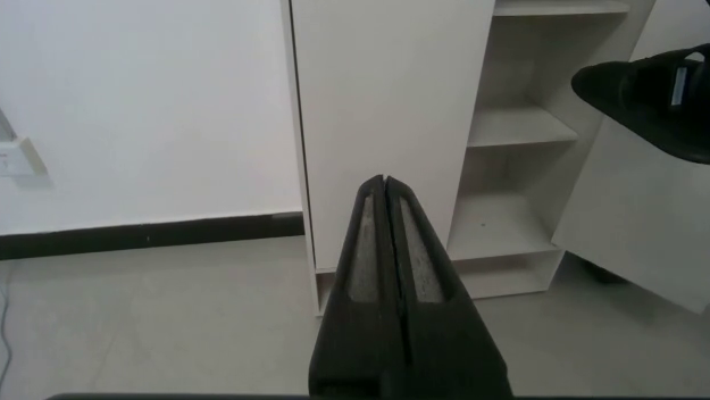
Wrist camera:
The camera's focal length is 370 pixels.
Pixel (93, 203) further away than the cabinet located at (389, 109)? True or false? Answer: true
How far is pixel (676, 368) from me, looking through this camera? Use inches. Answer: 23.9 in
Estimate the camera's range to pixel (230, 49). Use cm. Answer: 60.0 cm
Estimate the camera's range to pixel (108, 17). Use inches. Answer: 21.8 in
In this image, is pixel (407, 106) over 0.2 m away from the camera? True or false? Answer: true
